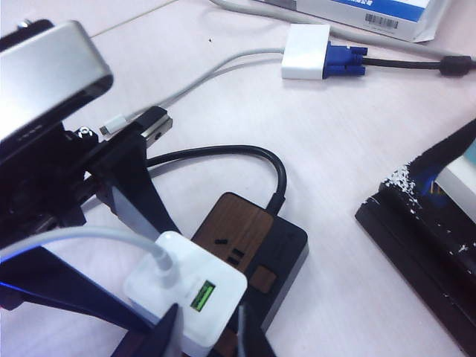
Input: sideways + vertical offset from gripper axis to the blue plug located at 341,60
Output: right 0.095 metres, then up 0.010 metres
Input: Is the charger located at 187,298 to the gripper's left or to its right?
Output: left
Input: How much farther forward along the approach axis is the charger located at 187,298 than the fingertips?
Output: 0.041 metres
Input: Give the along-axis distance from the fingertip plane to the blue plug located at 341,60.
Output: 0.264 metres
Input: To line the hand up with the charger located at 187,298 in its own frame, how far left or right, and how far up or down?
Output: left 0.017 metres, then down 0.047 metres
